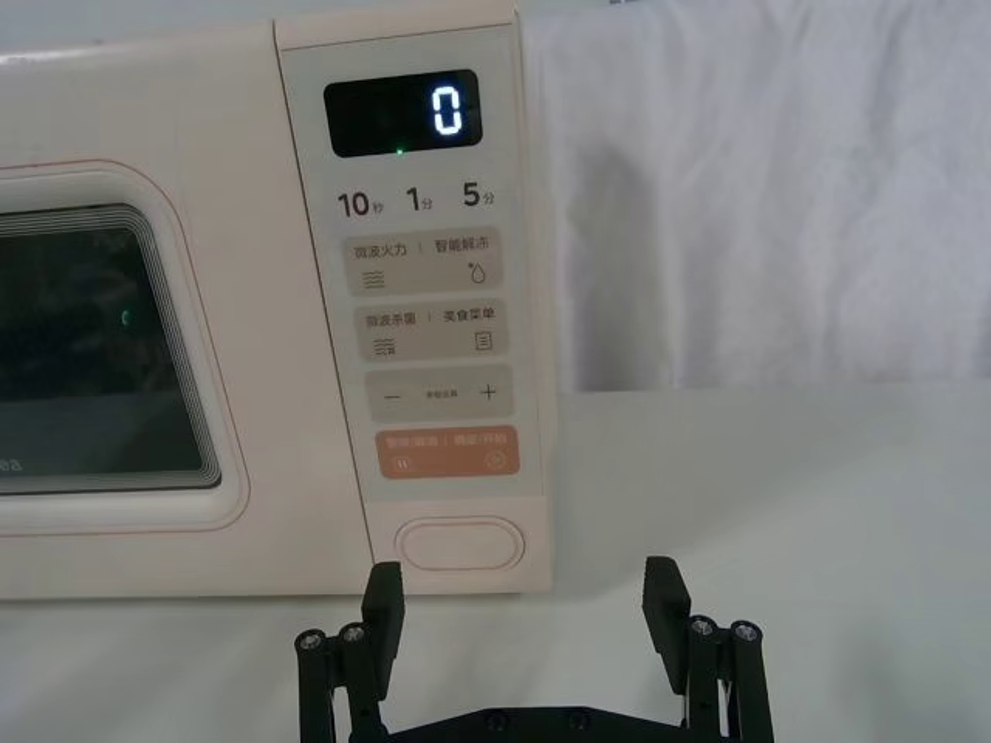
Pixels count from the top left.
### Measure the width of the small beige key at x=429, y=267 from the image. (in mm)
23 millimetres

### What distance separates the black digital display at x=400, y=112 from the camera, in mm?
205 millimetres

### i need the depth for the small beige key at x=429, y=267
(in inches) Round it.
9 inches

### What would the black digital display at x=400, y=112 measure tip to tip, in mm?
51 millimetres

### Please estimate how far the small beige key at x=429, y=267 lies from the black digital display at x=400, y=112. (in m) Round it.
0.05 metres

